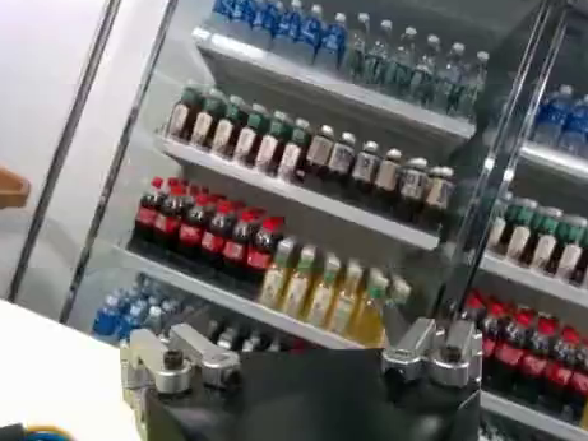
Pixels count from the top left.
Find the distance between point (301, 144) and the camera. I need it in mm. around 1260 mm
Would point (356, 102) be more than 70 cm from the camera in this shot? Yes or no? yes
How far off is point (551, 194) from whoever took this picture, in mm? around 1369 mm
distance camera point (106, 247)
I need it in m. around 1.22 m
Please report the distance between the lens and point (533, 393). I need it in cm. around 119 cm
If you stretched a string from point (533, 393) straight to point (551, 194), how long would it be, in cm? around 62 cm
